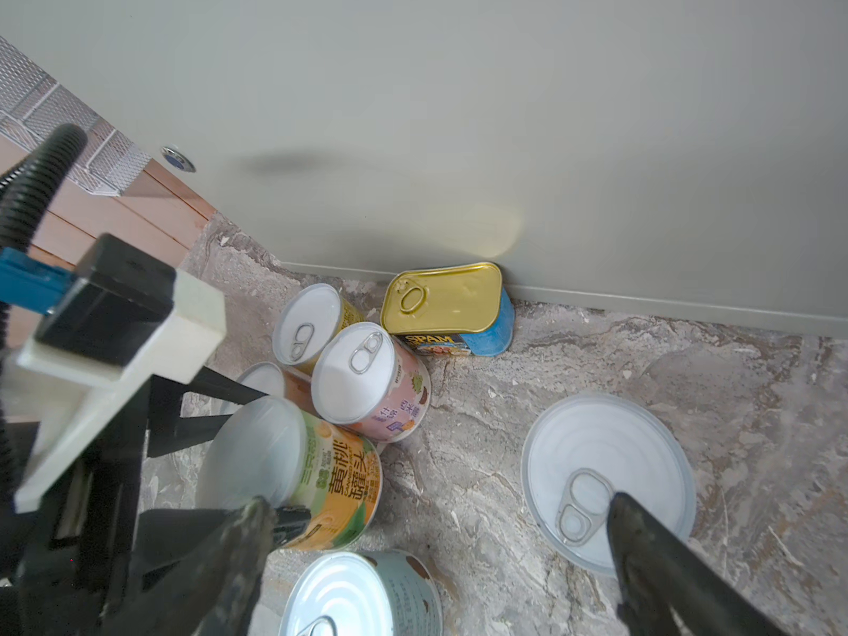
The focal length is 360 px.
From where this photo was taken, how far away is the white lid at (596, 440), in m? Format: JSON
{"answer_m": 0.177}
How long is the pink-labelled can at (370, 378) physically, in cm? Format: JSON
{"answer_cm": 9.3}
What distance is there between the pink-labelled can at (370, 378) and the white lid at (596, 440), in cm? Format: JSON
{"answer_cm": 15.1}
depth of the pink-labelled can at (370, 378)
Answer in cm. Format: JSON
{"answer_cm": 25.7}
